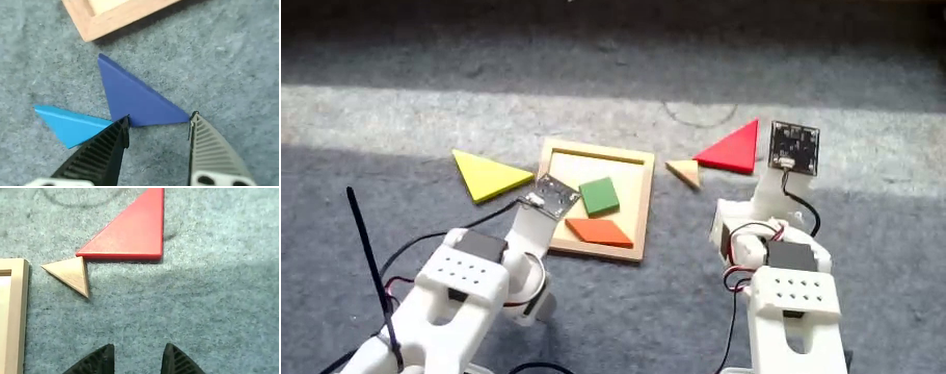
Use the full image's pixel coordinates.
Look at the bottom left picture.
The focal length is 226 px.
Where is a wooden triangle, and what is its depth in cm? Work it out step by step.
Pixel: (72, 273)
Opposite edges: (64, 282), (81, 256)
Size in the image = √((81 - 64)² + (282 - 256)²) = 31 px
Real size ≈ 2.4 cm
Depth = focal length · real size / size in the image = 226 · 2.4 / 31 = 17.5 cm
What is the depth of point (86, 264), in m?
0.187
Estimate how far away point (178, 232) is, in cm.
18.6
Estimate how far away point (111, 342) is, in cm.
17.4
